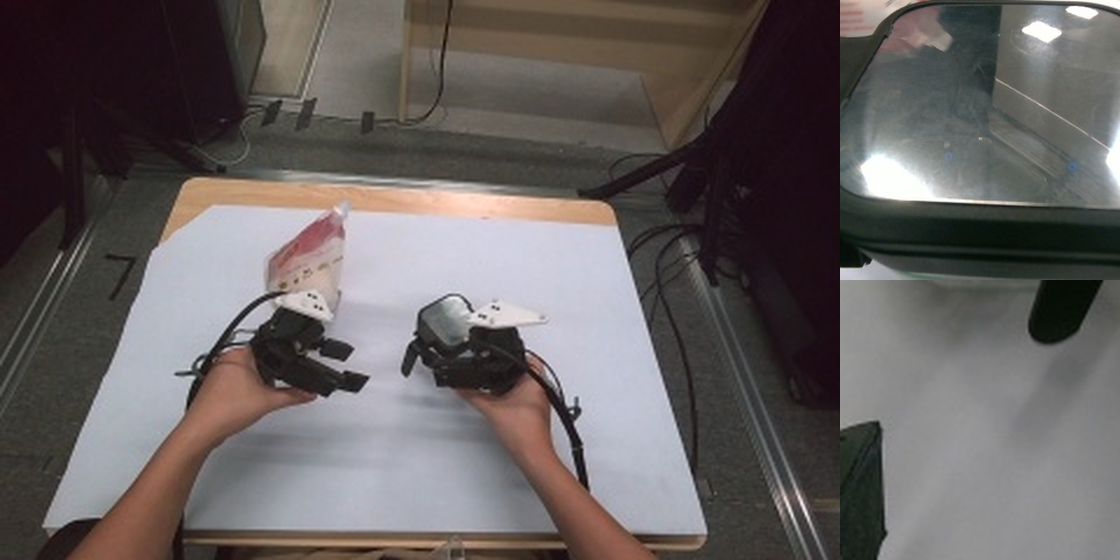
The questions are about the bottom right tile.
please estimate depth for point <1004, 549>
1. 176 millimetres
2. 95 millimetres
=> 1. 176 millimetres
Checking: how far is point <977, 405> from my camera right now?
1. 130 millimetres
2. 198 millimetres
=> 2. 198 millimetres
Could you check if point <1014, 400> is closer to the camera than 400 millimetres?
1. No
2. Yes
=> 2. Yes
Point <999, 553> vs point <955, 353>: is the first one nearer the camera?
1. No
2. Yes
=> 2. Yes
Is distance camera to point <1061, 464> smaller than 120 millimetres?
1. No
2. Yes
=> 1. No
what is distance between point <1061, 464> and point <1056, 432>
Measure in millimetres.
=> 13 millimetres
